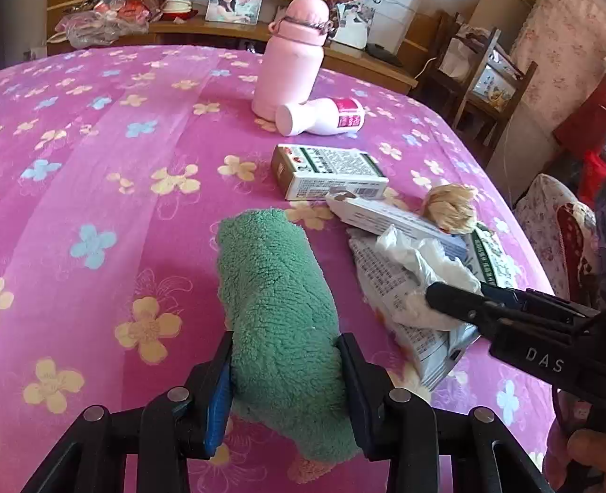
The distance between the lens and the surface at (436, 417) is 2.6 inches.
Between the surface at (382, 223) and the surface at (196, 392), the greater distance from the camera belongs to the surface at (382, 223).
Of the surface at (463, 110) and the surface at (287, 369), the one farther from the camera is the surface at (463, 110).
